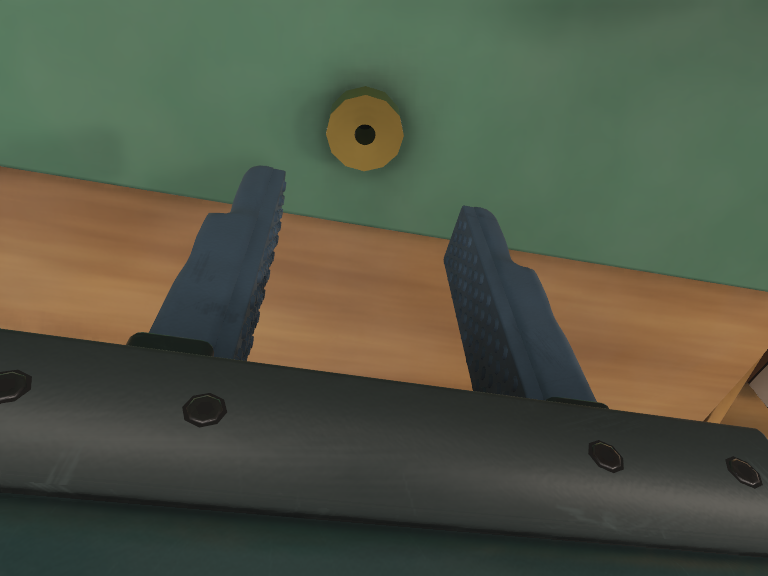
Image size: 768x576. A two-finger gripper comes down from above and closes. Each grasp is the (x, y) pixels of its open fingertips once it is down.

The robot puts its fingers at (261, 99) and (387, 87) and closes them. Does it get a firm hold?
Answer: No

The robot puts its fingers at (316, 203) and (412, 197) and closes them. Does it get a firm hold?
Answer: No

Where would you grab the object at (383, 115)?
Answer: [[302, 122], [425, 122]]

